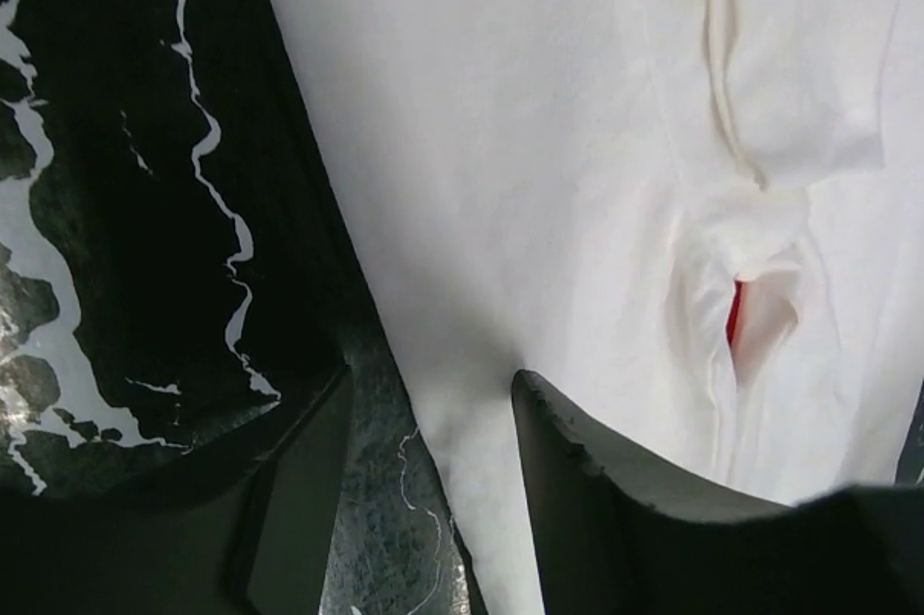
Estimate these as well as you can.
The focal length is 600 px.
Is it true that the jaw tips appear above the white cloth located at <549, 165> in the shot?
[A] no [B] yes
[A]
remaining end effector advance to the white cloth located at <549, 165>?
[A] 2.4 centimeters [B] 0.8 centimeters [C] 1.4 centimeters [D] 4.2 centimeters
[D]
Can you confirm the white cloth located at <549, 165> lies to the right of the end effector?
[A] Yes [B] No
[A]
